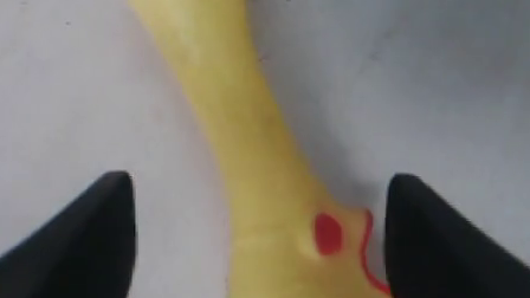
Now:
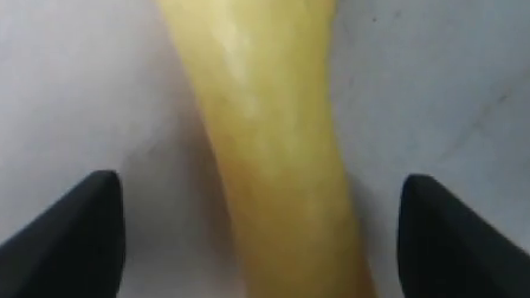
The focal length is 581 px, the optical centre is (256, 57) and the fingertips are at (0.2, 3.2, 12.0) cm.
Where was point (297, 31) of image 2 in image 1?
[217, 7]
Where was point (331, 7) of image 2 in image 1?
out of view
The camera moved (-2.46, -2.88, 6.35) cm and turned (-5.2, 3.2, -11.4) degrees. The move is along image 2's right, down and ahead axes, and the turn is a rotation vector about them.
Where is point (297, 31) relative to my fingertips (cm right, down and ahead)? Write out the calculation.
Match in image 1: (217, 7)
Lens distortion: small
With the camera's turn undone = (217, 7) rotated by (5.2, -3.2, 11.4) degrees = (200, -57)
Parallax in x = 200 − 297 = -97 px
Pixels from centre = 200 − 256 = -56 px
Depth = (focal length × move right − pixels from centre × move ahead) ÷ parallax = (581 × (-2.46) − (-56) × 6.35) ÷ (-97) = (-1429.26 − (-355.6)) ÷ (-97) = -1073.66 ÷ (-97) = 11.1 cm
Right of the camera = (x − centre x) × depth ÷ focal length = (297 − 256) × 11.1 ÷ 581 = 0.8 cm
Down from the camera = (y − centre y) × depth ÷ focal length = (31 − 57) × 11.1 ÷ 581 = -0.5 cm
Offset = (right, down, depth) − fingertips = (0.8, -0.5, 11.1) − (0.2, 3.2, 12.0) = (0.6, -3.7, -0.9) cm
Would closing now pinch that exact spot? no
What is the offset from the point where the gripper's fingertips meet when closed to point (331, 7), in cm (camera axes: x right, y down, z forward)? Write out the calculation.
Match in image 1: out of view, so can't triangulate
Depth by eye ≈ 11.8 cm
Right of the camera = (x − centre x) × depth ÷ focal length = (331 − 256) × 11.8 ÷ 581 = 1.5 cm
Down from the camera = (y − centre y) × depth ÷ focal length = (7 − 57) × 11.8 ÷ 581 = -1.0 cm
Offset = (right, down, depth) − fingertips = (1.5, -1.0, 11.8) − (0.2, 3.2, 12.0) = (1.3, -4.2, -0.2) cm
Would closing now pinch that exact spot? no
